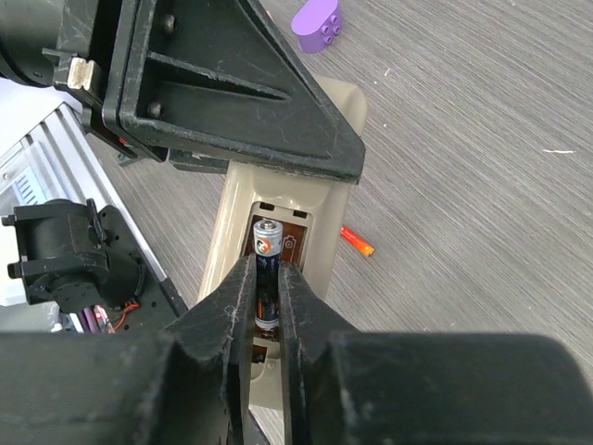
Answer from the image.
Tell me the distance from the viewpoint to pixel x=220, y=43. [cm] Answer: 13.7 cm
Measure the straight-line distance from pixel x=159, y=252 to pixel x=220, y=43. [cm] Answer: 35.9 cm
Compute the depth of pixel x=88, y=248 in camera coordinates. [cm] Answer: 33.8 cm
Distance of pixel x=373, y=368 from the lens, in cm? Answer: 3.4 cm
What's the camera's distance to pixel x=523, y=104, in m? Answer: 0.398 m
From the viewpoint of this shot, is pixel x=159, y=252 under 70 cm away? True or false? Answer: true
